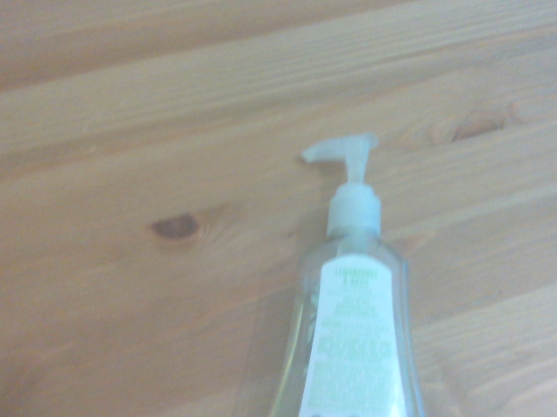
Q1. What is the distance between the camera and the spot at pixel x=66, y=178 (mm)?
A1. 296 millimetres

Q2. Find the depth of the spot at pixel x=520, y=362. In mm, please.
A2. 260 millimetres

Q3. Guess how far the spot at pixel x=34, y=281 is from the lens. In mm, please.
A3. 270 millimetres

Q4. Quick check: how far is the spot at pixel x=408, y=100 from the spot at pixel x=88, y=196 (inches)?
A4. 7.7 inches

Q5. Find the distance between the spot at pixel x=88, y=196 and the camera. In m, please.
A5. 0.292 metres

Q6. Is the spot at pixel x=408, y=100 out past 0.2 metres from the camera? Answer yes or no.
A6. yes

